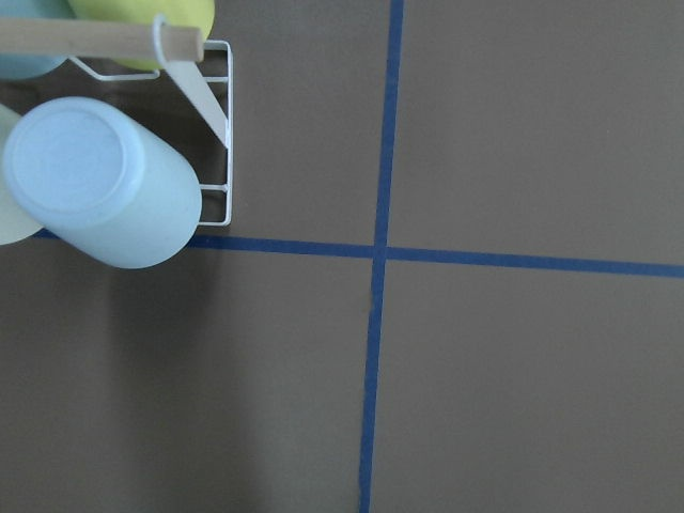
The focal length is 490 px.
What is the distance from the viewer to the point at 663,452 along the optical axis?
39.7 centimetres

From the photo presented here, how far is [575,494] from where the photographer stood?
1.285 ft

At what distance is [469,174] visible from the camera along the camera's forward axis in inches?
14.88

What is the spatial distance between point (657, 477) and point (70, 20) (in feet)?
1.626

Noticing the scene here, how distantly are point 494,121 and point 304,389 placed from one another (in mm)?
250

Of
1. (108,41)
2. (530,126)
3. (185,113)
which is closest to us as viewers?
(108,41)

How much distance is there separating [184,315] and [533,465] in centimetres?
29.4

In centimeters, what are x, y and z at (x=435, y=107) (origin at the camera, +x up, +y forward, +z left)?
(11.2, 37.5, -7.0)

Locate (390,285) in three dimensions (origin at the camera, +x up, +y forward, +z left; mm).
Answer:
(-24, 375, -36)

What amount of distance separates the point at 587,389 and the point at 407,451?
0.494 ft

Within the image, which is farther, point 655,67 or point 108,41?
point 655,67

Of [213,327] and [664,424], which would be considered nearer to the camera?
[213,327]

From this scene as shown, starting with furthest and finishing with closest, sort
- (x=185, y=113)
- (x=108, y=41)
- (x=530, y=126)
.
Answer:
1. (x=530, y=126)
2. (x=185, y=113)
3. (x=108, y=41)

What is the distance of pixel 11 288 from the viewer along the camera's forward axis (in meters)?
0.353

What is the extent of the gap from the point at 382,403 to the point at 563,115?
0.263m

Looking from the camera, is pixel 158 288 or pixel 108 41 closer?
pixel 108 41

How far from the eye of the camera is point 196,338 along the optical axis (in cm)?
36.4

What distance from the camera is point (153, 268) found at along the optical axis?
36.0 cm

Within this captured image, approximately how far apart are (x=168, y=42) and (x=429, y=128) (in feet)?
0.744

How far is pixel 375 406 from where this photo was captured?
0.377 meters

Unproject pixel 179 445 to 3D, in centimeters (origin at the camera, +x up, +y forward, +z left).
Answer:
(-14.0, 36.5, 12.1)

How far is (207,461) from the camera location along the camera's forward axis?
0.367 metres

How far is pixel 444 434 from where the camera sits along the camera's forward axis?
381mm
